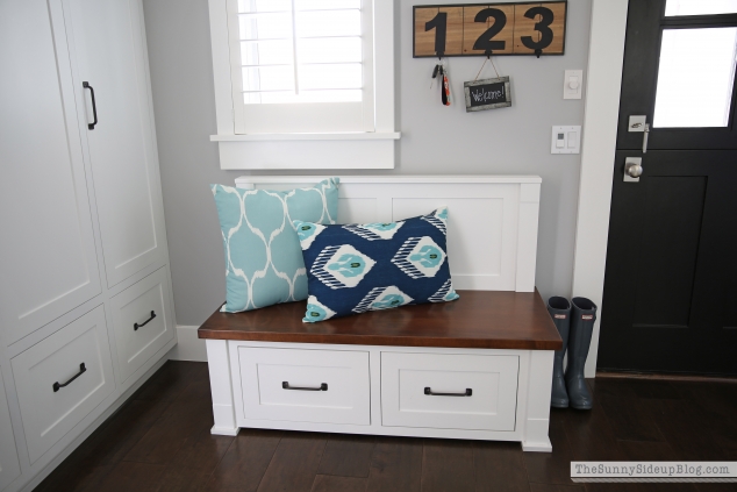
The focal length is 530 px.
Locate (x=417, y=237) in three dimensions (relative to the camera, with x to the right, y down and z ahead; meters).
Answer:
(0.18, -0.03, 1.94)

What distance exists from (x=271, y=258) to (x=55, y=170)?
76cm

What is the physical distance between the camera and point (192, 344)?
253cm

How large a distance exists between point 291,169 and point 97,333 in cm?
99

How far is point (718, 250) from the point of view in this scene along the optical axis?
219cm

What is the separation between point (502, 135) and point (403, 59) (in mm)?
506

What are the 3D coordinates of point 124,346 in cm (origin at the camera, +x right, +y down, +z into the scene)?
(-98, 40, 211)

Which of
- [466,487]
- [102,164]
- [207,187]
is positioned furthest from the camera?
[207,187]

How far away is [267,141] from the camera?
2227mm

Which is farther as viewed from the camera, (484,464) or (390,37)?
(390,37)

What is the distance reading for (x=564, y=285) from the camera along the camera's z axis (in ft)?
7.48

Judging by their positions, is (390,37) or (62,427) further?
(390,37)

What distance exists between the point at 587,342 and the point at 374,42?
58.1 inches

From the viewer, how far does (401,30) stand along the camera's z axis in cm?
210

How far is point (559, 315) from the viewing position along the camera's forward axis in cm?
210

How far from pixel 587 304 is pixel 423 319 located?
2.47ft

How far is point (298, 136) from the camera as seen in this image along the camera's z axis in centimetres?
219

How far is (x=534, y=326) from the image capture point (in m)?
1.83

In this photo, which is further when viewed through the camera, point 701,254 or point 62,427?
point 701,254

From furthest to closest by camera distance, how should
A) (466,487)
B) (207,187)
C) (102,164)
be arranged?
(207,187), (102,164), (466,487)

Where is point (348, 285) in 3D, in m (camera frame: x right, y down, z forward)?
(-0.07, 0.14, 1.87)

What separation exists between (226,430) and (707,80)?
2.29m

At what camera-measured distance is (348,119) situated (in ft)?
7.16
